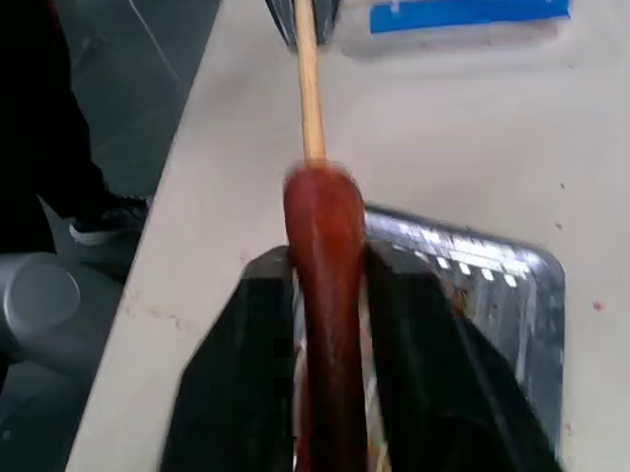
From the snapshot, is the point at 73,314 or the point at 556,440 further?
the point at 73,314

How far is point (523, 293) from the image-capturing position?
0.27 meters

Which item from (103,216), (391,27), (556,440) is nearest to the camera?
(556,440)

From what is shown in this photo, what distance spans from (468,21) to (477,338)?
352 mm

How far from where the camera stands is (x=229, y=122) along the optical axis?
0.35 metres

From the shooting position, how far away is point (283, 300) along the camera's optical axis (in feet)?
0.26

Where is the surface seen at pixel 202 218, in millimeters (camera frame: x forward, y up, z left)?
(303, 11, 71)

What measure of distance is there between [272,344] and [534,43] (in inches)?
16.73

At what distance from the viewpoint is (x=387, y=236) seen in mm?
289

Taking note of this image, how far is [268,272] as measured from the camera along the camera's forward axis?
8.8cm

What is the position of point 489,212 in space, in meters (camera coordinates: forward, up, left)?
(0.305, 0.015, -0.109)

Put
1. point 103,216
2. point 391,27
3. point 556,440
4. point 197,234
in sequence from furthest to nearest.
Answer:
point 103,216 > point 391,27 > point 197,234 > point 556,440

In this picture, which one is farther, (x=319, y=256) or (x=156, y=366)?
(x=156, y=366)

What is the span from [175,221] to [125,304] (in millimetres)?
61

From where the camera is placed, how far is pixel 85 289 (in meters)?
0.42

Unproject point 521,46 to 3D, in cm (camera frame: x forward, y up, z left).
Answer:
(40.3, 15.9, -17.3)

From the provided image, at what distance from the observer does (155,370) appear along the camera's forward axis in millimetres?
248

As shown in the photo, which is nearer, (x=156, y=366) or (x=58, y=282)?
(x=156, y=366)

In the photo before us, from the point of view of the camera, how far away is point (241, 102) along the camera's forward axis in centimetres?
36.7

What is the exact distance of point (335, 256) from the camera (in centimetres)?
9.3

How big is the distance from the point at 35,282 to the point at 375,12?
0.34 m

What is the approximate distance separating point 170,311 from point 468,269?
16.8 centimetres
